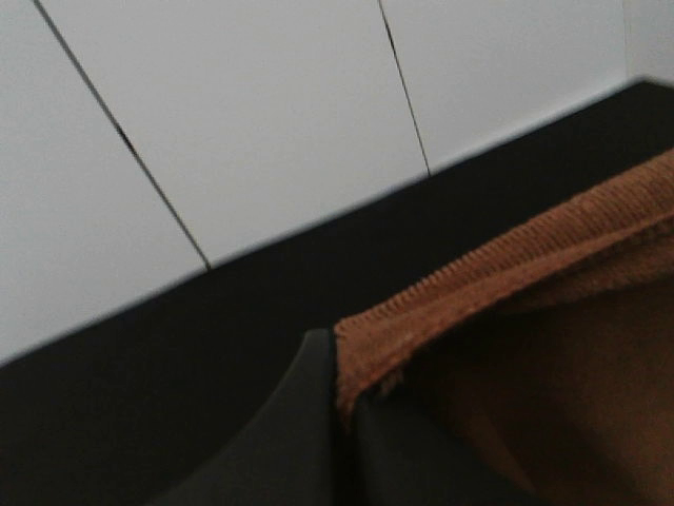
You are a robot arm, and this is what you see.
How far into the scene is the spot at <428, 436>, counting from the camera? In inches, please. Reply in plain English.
From where the picture was taken, the spot at <428, 436> is about 3 inches away.
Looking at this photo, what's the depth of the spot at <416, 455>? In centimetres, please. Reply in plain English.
Along the camera's viewing axis, the spot at <416, 455> is 7 centimetres out.
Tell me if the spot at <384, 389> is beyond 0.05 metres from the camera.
yes
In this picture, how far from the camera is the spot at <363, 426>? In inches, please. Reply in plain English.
The camera sees the spot at <363, 426> at a depth of 3 inches.
